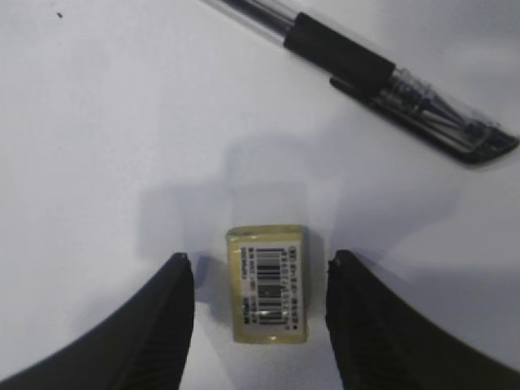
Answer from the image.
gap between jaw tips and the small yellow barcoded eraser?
1 cm
